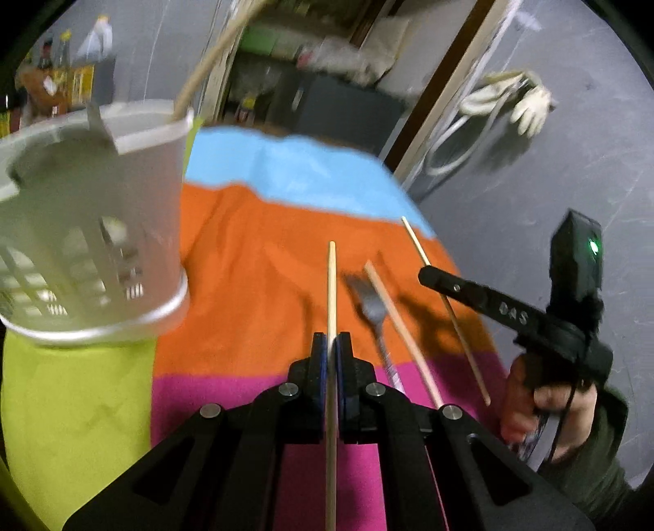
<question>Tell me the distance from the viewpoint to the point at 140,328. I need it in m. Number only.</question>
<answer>0.125</answer>
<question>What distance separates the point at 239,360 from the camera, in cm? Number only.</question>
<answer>14.8</answer>
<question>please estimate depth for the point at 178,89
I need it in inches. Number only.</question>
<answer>15.9</answer>
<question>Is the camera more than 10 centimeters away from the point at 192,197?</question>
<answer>yes</answer>
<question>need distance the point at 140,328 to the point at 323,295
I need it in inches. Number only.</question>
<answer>5.8</answer>
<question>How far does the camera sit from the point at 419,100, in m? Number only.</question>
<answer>0.740</answer>
